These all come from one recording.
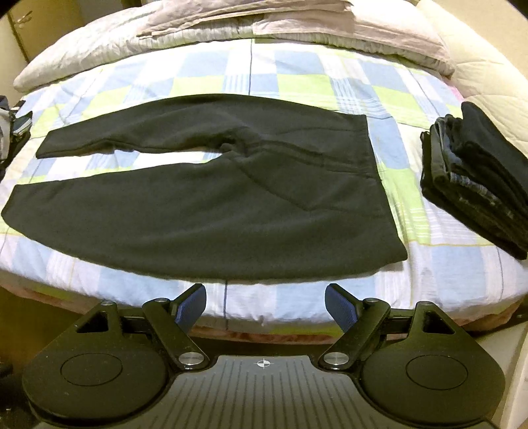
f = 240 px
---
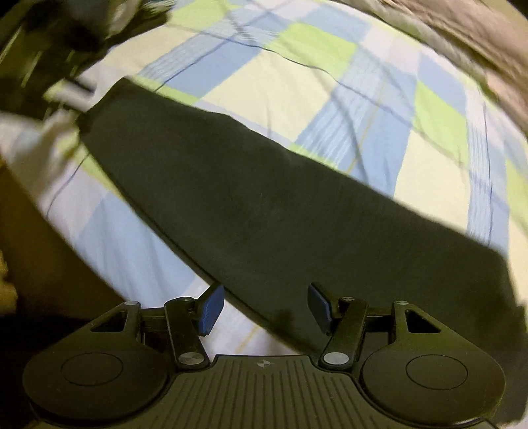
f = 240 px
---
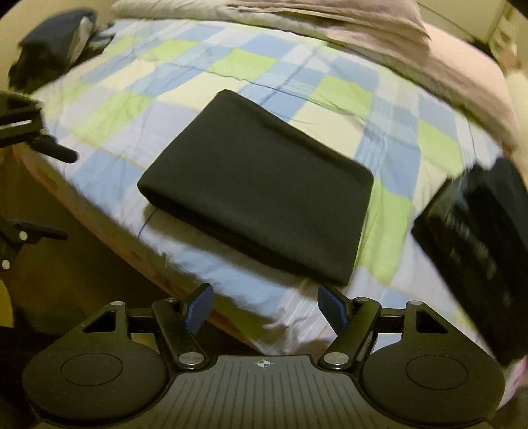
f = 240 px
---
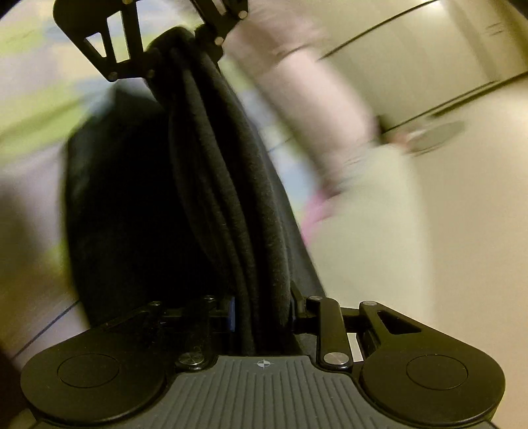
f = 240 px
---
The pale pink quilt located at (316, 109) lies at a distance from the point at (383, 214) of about 44.3 cm.
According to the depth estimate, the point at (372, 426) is 3.3 cm from the camera.
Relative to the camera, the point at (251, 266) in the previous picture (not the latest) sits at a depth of 30.6 cm.
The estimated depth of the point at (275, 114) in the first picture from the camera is 49.2 cm.
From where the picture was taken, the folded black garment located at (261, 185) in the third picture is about 30.0 cm away.
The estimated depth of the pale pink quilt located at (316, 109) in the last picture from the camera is 80.2 cm.
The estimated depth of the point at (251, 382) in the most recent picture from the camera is 4.8 cm.
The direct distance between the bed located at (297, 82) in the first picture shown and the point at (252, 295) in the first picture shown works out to 53.0 cm.
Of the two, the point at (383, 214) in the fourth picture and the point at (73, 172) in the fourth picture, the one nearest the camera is the point at (73, 172) in the fourth picture.
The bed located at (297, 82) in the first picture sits 56.1 cm from the camera.
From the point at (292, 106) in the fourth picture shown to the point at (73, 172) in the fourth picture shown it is 67.9 cm.
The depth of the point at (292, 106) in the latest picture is 74.8 cm.
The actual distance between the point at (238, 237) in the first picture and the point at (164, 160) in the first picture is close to 21.5 cm.
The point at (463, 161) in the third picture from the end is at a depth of 31.1 cm.
